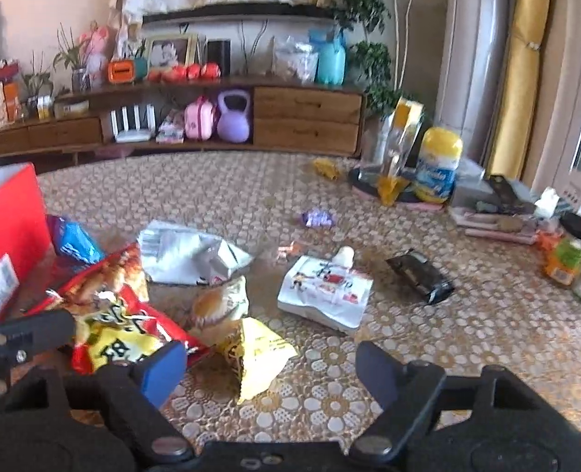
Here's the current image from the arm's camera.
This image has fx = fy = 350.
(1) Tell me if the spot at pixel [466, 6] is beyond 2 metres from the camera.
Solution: nope
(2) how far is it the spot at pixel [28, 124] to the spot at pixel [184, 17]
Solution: about 1.14 metres
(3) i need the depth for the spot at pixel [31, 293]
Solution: about 0.29 metres
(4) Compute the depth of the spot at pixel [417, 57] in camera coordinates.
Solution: about 1.54 metres
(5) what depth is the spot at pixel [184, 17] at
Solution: about 1.56 metres
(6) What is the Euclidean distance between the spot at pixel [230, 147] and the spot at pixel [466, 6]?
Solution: about 1.36 metres
